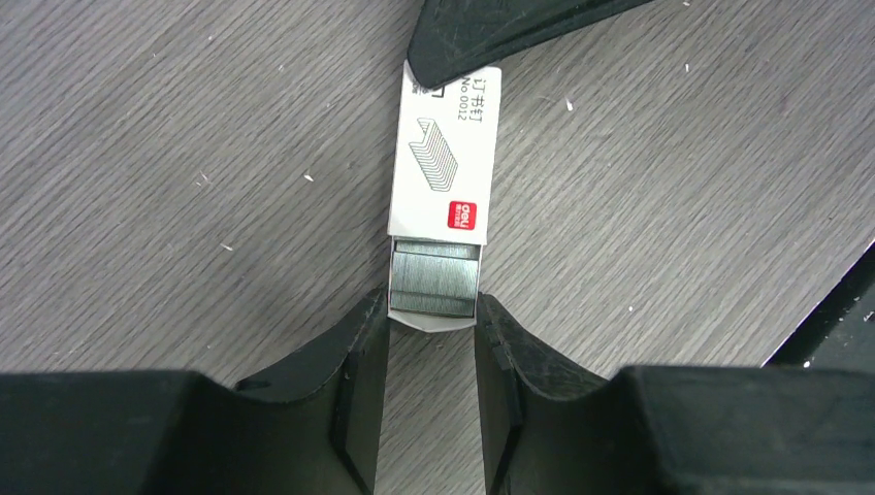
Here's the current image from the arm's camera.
the depth at the small white red-marked box? Round it.
Roughly 14 cm
How far does the camera sit from the staples? Round it.
Roughly 14 cm
Before the grasp: does the staples fit within a 1 cm grip aperture? True or false?
False
